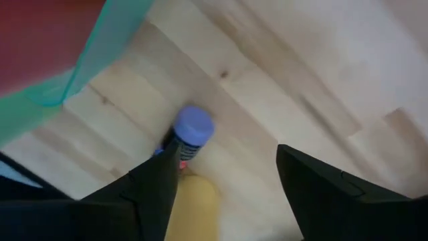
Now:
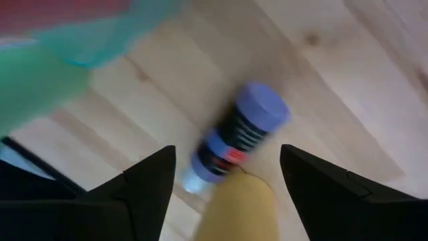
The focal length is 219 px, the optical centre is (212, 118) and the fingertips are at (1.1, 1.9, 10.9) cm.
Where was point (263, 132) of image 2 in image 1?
[196, 146]
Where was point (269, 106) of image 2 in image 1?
[199, 127]
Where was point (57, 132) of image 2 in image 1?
[39, 146]
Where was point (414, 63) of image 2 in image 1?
[296, 90]
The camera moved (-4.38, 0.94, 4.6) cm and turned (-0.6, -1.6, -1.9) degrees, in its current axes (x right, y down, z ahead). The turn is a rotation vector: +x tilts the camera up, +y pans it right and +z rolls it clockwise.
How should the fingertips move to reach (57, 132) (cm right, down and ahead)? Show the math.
In image 1: (39, 146)
Lens distortion: small
Corrected for the turn = (39, 146) rotated by (0.6, 1.6, 1.9) degrees = (48, 138)
Disparity in x = 48 - 57 = -9 px, too small to triangulate
Depth by eye ≈ 22.2 cm
Right of the camera ≈ -16.0 cm
Down from the camera ≈ 1.5 cm
From the fingertips = (right, down, depth) - fingertips = (-16.0, 1.5, 22.2) - (1.1, 1.9, 10.9) = (-17.1, -0.4, 11.3) cm
If I closed now, would that point be between the fingertips? no
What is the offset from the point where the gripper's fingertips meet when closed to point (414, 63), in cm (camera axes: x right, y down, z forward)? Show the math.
In image 1: (296, 90)
Lens distortion: small
Corrected for the turn = (296, 90) rotated by (0.6, 1.6, 1.9) degrees = (304, 90)
Disparity in x = 304 - 414 = -110 px
Pixels from centre = 304 - 212 = 92 px
Depth = (focal length × move right - pixels from centre × move ahead) / disparity = (219 × (-4.38) - 92 × 4.6) / (-110) = (-959.22 - 423.2) / (-110) = -1382.42 / (-110) = 12.6 cm
Right of the camera ≈ 11.8 cm
Down from the camera ≈ -3.2 cm
From the fingertips = (right, down, depth) - fingertips = (11.8, -3.2, 12.6) - (1.1, 1.9, 10.9) = (10.7, -5.1, 1.7) cm
If I closed now, would that point be between the fingertips? no
